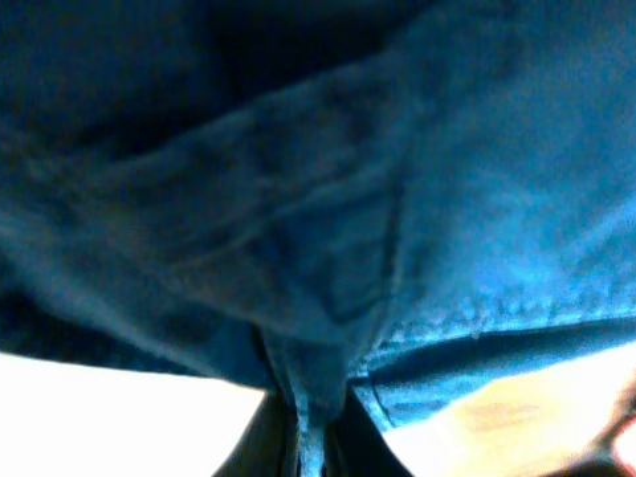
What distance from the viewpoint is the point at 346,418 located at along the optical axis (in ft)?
0.233

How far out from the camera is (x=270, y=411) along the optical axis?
0.073 metres

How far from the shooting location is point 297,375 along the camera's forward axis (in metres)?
0.092

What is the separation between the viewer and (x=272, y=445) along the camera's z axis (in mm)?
62

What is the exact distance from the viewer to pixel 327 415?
0.074 m

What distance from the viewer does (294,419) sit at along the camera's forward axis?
0.072 m
